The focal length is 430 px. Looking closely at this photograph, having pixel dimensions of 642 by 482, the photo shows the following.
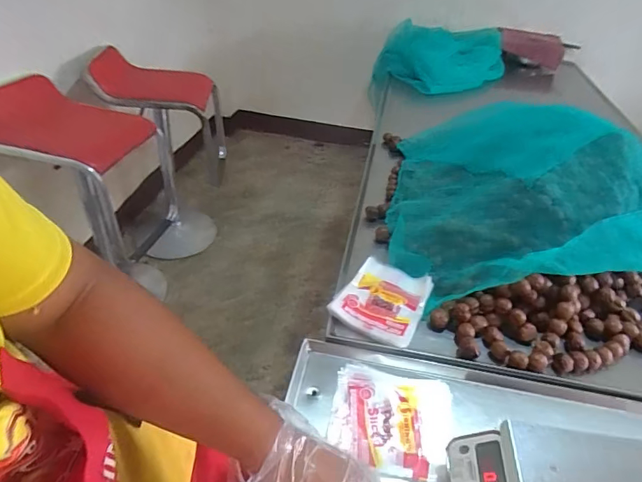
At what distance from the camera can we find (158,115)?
1.636m

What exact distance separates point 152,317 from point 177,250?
168.0cm

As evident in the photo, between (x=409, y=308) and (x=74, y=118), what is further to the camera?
(x=74, y=118)

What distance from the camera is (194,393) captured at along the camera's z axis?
0.440 metres

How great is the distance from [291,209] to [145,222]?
2.328 feet

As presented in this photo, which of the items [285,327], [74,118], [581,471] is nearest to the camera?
[581,471]

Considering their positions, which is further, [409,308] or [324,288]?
[324,288]

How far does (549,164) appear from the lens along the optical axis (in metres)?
0.920

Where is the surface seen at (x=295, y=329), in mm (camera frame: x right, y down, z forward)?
(-99, 358, 1808)

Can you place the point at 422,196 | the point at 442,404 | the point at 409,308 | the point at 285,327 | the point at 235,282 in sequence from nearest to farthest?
the point at 442,404 → the point at 409,308 → the point at 422,196 → the point at 285,327 → the point at 235,282

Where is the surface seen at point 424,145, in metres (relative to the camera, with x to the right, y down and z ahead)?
(0.321, -0.297, 1.291)

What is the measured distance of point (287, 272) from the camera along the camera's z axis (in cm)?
202.3

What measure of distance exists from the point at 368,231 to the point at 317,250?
1057 mm

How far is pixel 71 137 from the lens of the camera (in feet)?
4.387

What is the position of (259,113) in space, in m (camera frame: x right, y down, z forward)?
(-0.387, -0.819, 2.748)

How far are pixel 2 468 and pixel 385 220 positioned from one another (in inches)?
34.00

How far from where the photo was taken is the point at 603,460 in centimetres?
54.7

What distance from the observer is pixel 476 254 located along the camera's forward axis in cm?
92.2

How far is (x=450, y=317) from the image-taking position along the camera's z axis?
0.833m

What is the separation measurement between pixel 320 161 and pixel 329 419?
215.5cm

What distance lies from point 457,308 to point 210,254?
144.2 centimetres

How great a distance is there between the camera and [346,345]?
2.613 ft

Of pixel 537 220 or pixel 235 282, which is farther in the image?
pixel 235 282
